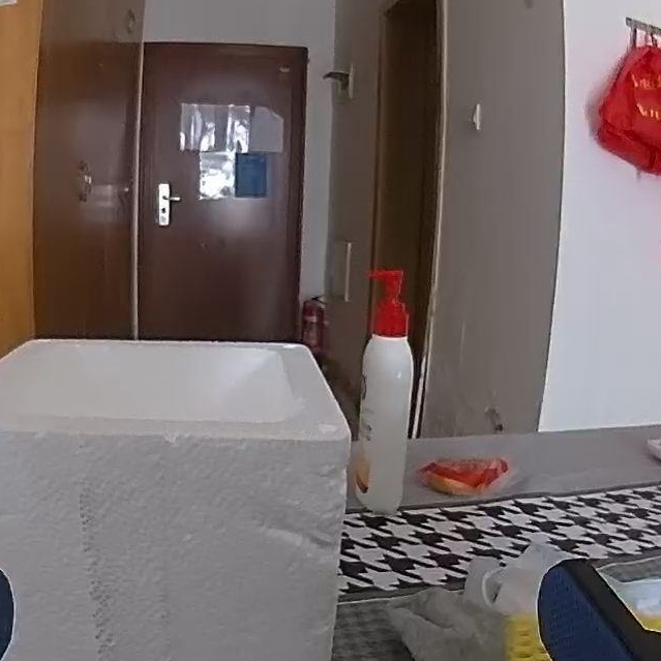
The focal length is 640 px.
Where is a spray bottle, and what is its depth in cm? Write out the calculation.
Position in the image: (386, 365)
Opposite edges: (378, 511), (395, 270)
Size in the image = sqrt((395 - 378)^2 + (511 - 270)^2) = 242 px
True size ≈ 20.0 cm
Depth = focal length * true size / size in the image = 640 * 20.0 / 242 = 52.9 cm
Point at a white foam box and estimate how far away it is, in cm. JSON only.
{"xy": [151, 491], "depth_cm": 24.0}
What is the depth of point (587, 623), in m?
0.088
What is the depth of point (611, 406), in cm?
158.0
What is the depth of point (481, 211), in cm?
187.8
